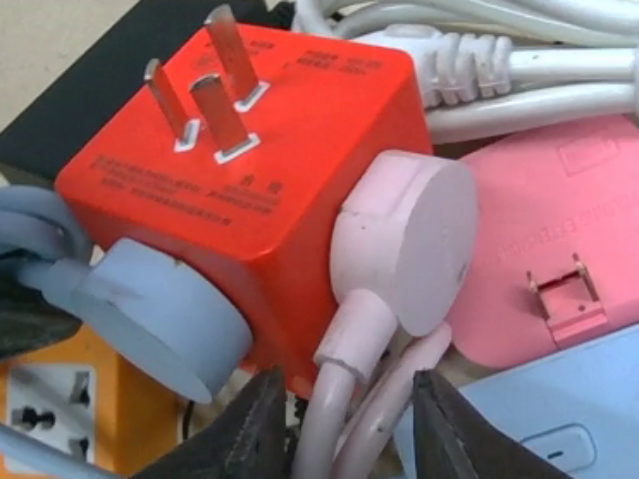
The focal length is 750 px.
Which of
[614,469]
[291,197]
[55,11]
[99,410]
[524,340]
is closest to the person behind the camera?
[291,197]

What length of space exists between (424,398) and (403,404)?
0.03m

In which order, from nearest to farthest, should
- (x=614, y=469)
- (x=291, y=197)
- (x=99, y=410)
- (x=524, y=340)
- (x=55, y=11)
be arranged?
(x=291, y=197) < (x=614, y=469) < (x=524, y=340) < (x=99, y=410) < (x=55, y=11)

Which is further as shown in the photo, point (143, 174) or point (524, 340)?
point (524, 340)

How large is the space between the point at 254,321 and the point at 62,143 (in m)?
0.07

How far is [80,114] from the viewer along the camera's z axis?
190mm

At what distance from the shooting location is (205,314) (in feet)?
0.48

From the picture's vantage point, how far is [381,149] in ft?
0.48

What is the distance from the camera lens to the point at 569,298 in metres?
0.18

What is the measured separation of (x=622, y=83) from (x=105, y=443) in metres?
0.17

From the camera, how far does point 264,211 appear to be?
0.14m

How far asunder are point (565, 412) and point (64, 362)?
0.14m

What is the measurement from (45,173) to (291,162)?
72 millimetres

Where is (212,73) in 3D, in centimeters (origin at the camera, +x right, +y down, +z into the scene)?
(-2.2, -3.5, 16.1)

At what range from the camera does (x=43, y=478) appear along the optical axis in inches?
8.57

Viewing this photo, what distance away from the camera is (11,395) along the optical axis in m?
0.23

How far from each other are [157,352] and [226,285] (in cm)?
2.1

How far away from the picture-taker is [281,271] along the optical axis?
0.447ft

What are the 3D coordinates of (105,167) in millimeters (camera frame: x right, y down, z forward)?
(-45, -15, 160)

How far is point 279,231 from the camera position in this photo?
0.440 ft

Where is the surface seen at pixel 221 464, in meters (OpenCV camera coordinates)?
(-0.012, 0.029, 0.096)

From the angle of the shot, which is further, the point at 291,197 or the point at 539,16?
the point at 539,16

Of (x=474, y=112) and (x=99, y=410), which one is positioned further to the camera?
(x=99, y=410)
